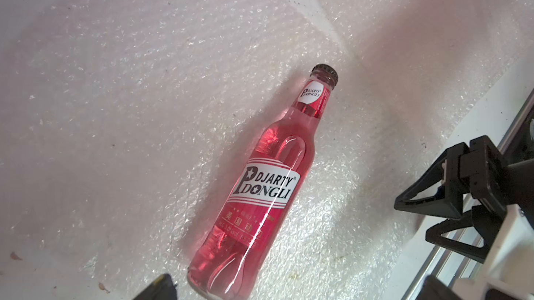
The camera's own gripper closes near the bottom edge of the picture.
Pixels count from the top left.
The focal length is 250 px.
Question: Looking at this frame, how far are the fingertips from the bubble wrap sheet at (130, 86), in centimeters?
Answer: ~21.4cm

